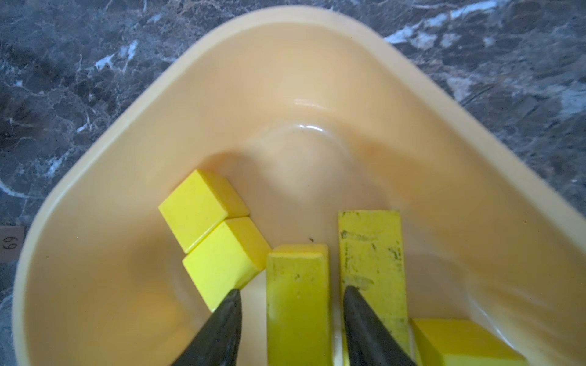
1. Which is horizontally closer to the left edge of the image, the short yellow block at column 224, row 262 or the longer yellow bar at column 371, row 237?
The short yellow block.
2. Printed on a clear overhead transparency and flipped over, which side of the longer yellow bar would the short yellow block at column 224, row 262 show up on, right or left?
Right.
